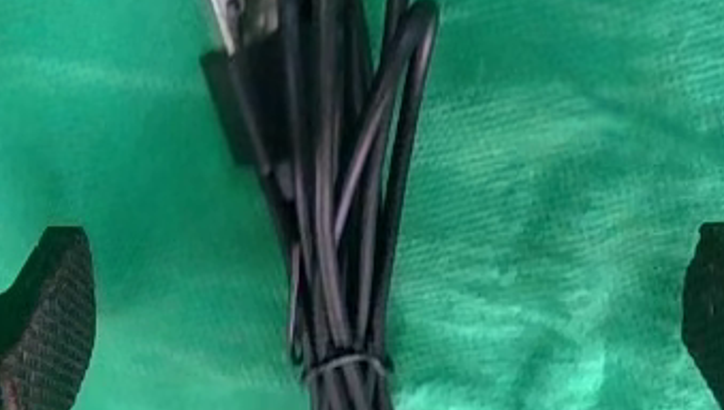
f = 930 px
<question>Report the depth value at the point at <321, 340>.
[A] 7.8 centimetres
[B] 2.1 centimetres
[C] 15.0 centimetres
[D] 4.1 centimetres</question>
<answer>C</answer>
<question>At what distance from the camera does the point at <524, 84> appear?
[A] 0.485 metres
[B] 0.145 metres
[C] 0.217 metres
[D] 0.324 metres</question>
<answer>B</answer>
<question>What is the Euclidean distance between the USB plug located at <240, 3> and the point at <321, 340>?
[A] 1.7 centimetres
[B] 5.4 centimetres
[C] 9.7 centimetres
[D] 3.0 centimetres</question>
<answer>B</answer>
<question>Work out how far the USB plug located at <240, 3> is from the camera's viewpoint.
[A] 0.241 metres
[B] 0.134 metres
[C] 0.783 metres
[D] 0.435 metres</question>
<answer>B</answer>
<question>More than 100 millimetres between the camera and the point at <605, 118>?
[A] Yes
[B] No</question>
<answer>A</answer>
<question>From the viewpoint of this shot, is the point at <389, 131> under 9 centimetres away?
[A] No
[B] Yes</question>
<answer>A</answer>
